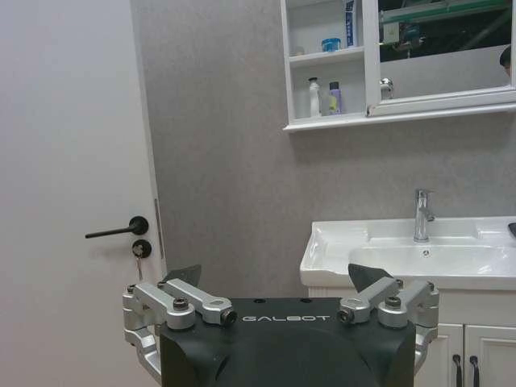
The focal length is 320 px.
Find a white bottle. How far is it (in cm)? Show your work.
Position in the image: (314, 88)
Opposite edges: (314, 77), (316, 116)
Size in the image = sqrt((316 - 314)^2 + (116 - 77)^2) = 39 px
Real size: about 14.2 cm
Depth = focal length * real size / size in the image = 320 * 14.2 / 39 = 116.5 cm
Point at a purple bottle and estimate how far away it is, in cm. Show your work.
Position in the image: (335, 96)
Opposite edges: (335, 81), (335, 114)
Size in the image = 114 - 81 = 33 px
Real size: about 11.5 cm
Depth = focal length * real size / size in the image = 320 * 11.5 / 33 = 111.5 cm
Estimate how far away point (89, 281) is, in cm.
87.9
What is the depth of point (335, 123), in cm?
110.4
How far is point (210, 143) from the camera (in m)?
1.37
